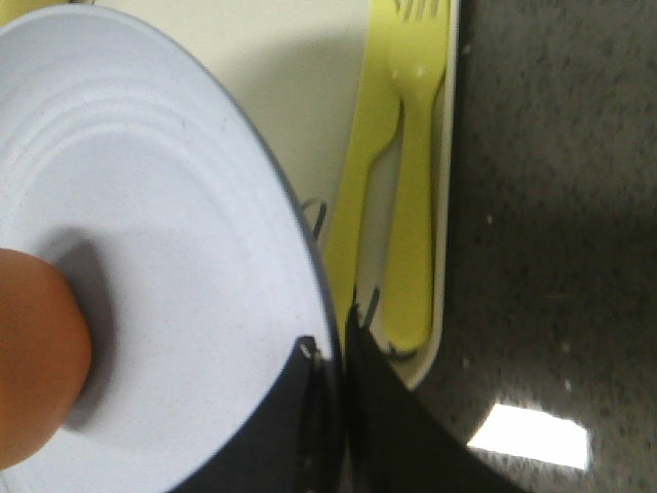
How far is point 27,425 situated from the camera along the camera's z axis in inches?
5.56

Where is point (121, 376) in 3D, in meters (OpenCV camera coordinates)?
(-0.062, 0.043, 0.156)

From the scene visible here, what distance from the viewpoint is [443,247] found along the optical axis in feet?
0.702

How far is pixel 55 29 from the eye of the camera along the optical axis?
0.447 feet

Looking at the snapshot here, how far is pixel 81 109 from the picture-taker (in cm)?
15.3

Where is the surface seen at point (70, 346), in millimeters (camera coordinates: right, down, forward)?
(-78, 34, 156)

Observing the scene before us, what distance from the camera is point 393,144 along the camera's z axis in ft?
0.755

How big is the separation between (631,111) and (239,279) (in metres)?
0.161

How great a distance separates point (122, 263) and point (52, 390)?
41mm

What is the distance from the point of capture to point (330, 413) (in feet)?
0.296

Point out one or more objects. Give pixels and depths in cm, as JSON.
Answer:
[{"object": "orange", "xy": [35, 359], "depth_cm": 14.5}]

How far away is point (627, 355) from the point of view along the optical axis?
0.608 ft

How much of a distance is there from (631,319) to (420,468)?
0.156m

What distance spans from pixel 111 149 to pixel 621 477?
0.206 m

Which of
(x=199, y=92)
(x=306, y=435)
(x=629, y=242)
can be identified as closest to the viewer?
(x=306, y=435)

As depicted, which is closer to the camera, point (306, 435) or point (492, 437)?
point (306, 435)

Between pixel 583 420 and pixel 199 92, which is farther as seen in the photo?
pixel 583 420

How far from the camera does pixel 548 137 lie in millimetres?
205
